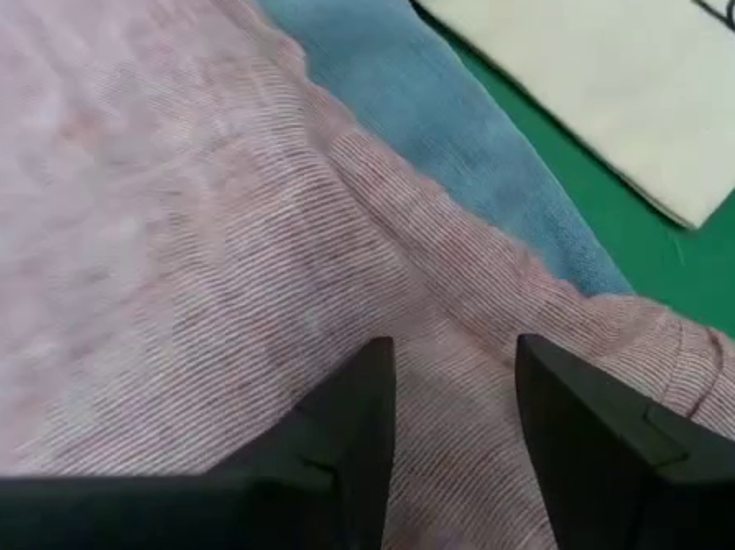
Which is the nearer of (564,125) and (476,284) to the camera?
(476,284)

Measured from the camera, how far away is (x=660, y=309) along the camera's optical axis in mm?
132

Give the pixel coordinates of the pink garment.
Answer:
(130, 224)

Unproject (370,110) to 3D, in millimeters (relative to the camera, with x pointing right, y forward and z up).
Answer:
(1, 156, 48)

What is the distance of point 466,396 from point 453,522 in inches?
1.04

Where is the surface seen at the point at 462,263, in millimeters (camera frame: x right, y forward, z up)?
(23, 127, 3)

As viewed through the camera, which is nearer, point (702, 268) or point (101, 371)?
point (101, 371)

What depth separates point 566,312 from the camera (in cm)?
12.8

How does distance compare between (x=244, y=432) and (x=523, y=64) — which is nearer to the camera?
(x=244, y=432)

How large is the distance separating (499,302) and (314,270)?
1.76 inches

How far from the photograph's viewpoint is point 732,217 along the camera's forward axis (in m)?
0.18

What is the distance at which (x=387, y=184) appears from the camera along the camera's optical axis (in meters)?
0.13

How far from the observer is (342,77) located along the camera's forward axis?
15.6 cm

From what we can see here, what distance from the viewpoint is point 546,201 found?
15.8 centimetres

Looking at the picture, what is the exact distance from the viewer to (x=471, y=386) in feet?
0.39

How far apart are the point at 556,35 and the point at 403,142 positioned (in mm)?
86

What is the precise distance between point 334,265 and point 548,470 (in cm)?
5.9

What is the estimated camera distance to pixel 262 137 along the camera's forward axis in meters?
0.12
